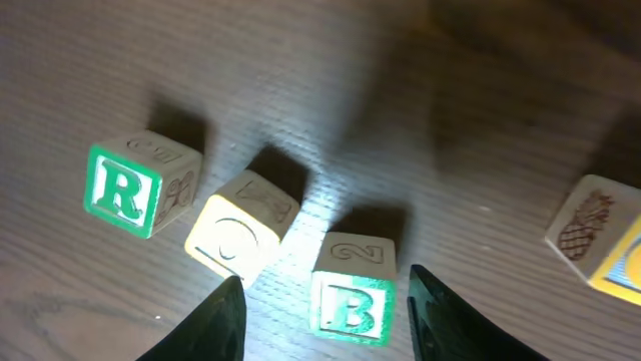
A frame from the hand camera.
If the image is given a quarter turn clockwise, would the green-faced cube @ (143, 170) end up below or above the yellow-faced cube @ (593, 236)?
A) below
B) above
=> B)
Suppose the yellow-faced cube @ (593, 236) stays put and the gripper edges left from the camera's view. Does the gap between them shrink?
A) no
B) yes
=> A)
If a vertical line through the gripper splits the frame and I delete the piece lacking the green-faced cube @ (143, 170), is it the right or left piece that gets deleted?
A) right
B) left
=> A)
